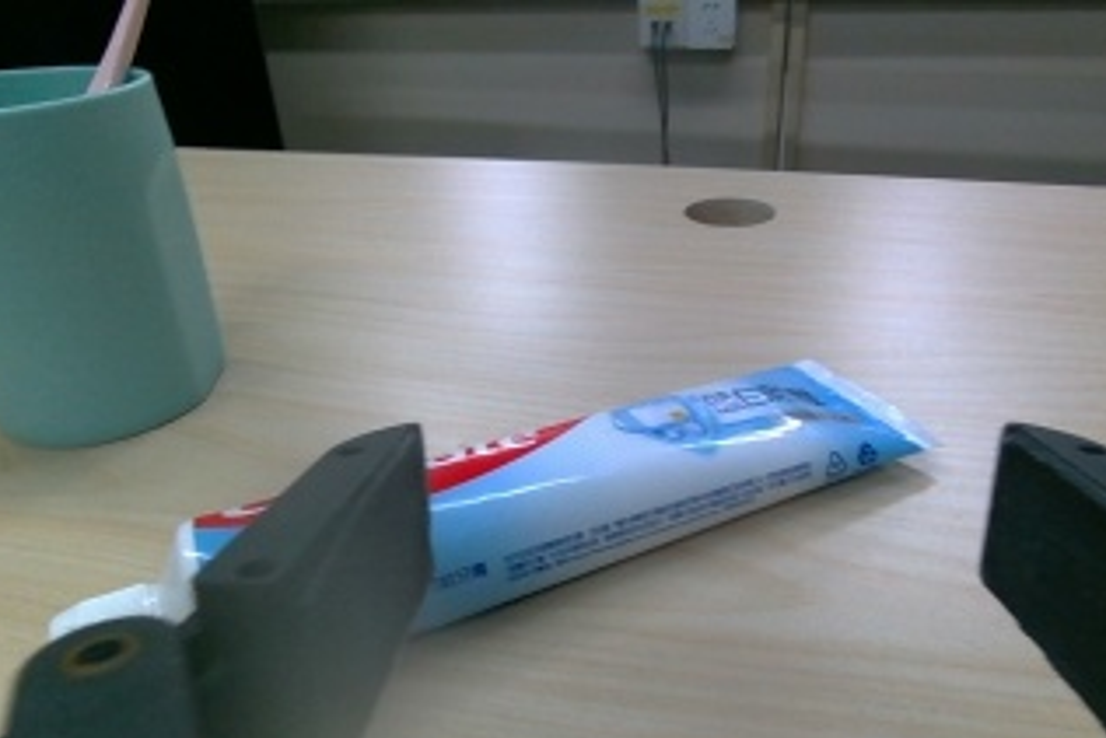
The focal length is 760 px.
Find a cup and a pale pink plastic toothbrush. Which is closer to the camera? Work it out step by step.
Cup: at (54, 299), depth ≈ 21.3 cm
Pale pink plastic toothbrush: at (117, 61), depth ≈ 23.6 cm
Compare the depths: 21.3 < 23.6
Closer: cup
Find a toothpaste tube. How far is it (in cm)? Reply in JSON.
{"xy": [554, 498], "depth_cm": 17.5}
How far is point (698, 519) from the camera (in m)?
0.190
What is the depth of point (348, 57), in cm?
146.7
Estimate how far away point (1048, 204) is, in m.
0.405
